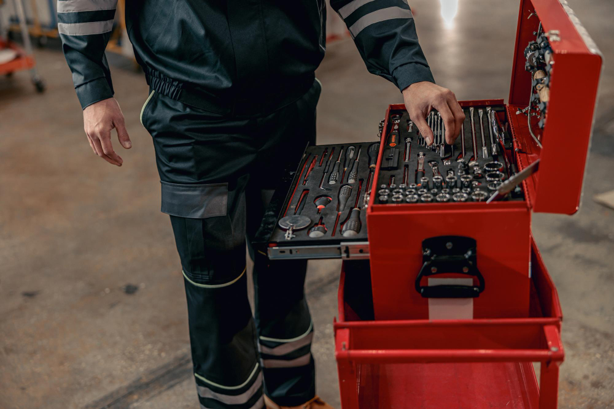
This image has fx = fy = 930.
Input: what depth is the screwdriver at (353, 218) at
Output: 235.0 centimetres
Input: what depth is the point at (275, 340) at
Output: 306.3 centimetres
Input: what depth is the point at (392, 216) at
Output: 215.2 centimetres
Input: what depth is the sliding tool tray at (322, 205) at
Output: 245.3 centimetres
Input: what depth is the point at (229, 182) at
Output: 265.2 centimetres
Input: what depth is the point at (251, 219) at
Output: 281.8 centimetres
